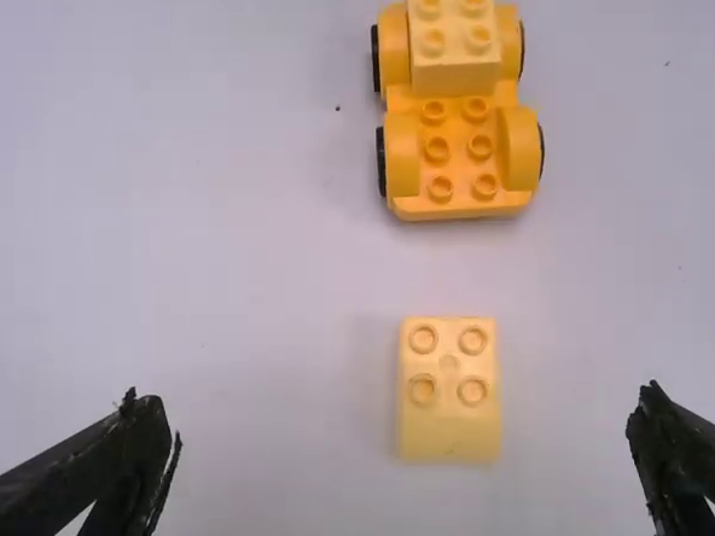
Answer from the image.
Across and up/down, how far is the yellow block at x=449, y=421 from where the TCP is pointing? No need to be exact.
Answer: right: 17mm / down: 42mm
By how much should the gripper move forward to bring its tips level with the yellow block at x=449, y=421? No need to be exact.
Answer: 40mm
